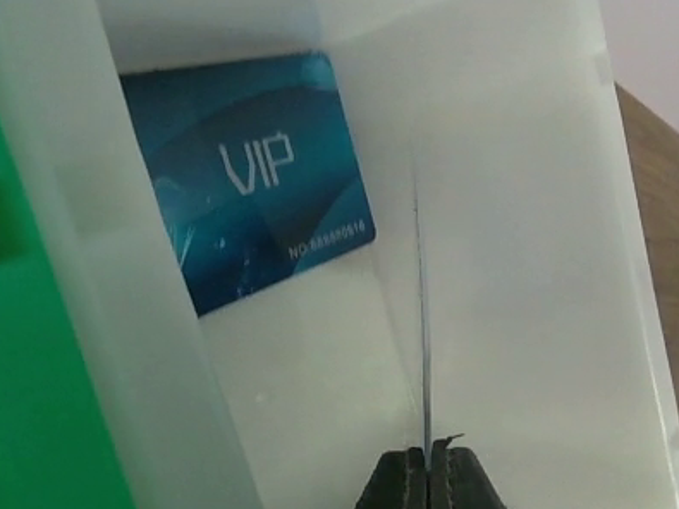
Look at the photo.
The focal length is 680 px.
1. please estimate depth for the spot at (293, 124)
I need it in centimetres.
About 17.2 centimeters.
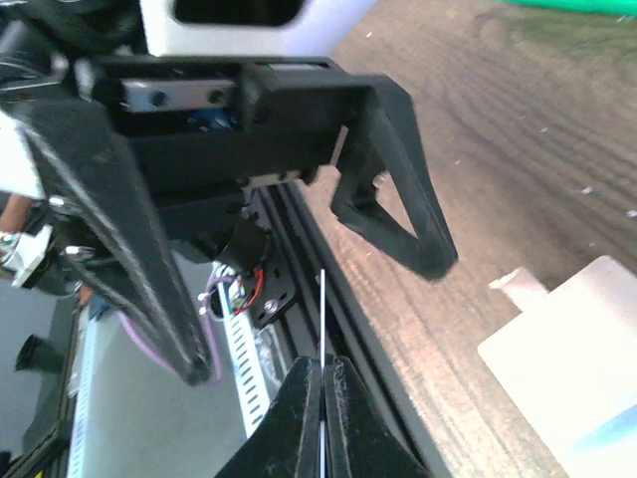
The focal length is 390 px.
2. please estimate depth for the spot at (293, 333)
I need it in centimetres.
About 40.6 centimeters.
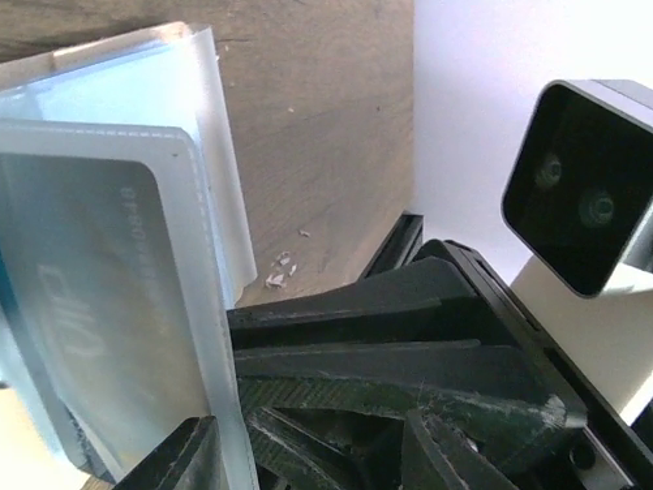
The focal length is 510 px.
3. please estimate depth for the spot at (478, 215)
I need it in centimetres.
About 64.9 centimeters.
